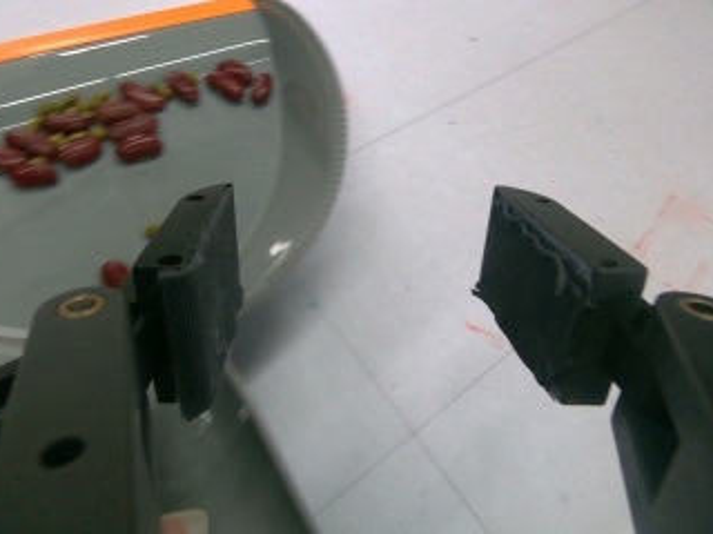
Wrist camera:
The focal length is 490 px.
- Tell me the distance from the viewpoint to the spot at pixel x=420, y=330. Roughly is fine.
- ~159 millimetres
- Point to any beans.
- x=99, y=123
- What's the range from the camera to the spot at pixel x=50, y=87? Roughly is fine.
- ~174 millimetres
